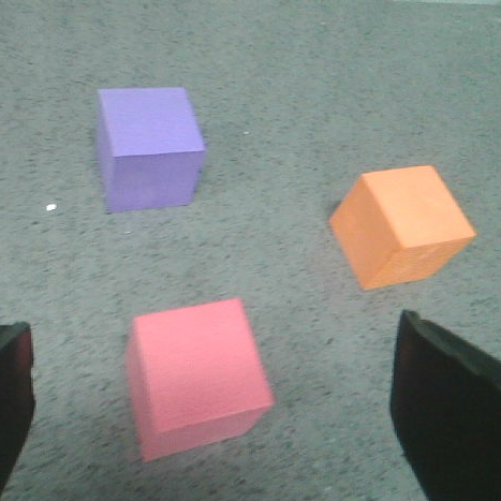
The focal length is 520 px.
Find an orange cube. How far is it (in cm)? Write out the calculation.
Position in the image: (398, 224)
Edge pixels: (346, 256), (448, 191)
Span in the image = sqrt((448 - 346)^2 + (256 - 191)^2) = 121 px
True span: about 8.2 cm
Distance = focal length * true span / span in the image = 520 * 8.2 / 121 = 35.2 cm
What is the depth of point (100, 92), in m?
0.356
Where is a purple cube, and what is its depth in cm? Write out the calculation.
Position in the image: (150, 144)
Edge pixels: (151, 88), (151, 207)
Span in the image = 207 - 88 = 119 px
True span: about 8.3 cm
Distance = focal length * true span / span in the image = 520 * 8.3 / 119 = 36.3 cm
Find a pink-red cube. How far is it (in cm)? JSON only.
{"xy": [201, 388], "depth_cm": 25.5}
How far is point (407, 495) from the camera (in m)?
0.305
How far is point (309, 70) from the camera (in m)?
0.515
